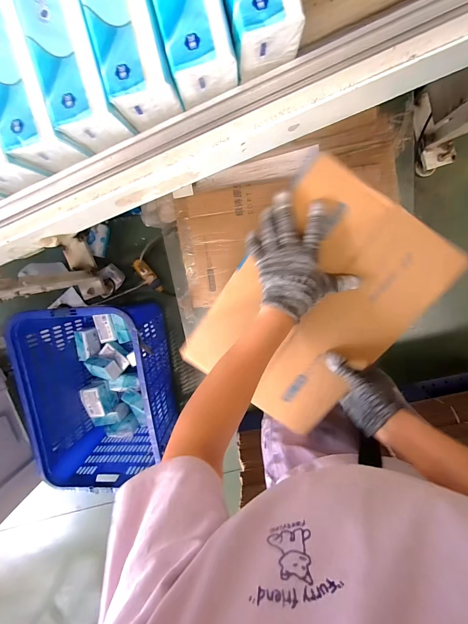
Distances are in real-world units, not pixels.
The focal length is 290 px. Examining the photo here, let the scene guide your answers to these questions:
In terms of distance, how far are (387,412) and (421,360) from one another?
1.00 metres

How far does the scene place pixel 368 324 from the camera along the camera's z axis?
0.42 m

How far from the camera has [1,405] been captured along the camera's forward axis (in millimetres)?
1274

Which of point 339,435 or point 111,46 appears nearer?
point 111,46

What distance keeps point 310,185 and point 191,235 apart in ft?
1.29

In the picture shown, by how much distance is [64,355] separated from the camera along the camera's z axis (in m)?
1.20

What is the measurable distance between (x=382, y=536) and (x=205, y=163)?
0.42 metres

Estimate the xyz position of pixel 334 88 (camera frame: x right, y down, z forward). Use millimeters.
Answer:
(111, -249, 318)

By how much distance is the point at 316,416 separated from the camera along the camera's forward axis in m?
0.47

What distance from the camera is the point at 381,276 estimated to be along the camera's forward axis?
0.40m

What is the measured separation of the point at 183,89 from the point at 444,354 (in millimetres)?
1317

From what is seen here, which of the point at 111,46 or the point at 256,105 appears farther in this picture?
the point at 256,105

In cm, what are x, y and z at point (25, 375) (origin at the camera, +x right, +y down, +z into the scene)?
(-75.4, 22.7, 103.1)

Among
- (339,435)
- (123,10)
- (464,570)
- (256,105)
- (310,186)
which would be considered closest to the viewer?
(464,570)

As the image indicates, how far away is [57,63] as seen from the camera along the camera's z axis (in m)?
0.26

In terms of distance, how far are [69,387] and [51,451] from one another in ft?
0.81

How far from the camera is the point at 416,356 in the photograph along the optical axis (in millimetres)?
1195

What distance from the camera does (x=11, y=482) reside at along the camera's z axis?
122.0cm

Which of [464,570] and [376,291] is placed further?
[376,291]

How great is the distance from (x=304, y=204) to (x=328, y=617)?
388 mm

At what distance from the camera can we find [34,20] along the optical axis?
25.1cm

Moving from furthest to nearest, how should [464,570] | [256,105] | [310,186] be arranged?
1. [310,186]
2. [256,105]
3. [464,570]

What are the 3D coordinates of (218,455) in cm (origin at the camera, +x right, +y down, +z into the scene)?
(-1.7, 16.0, 31.8)
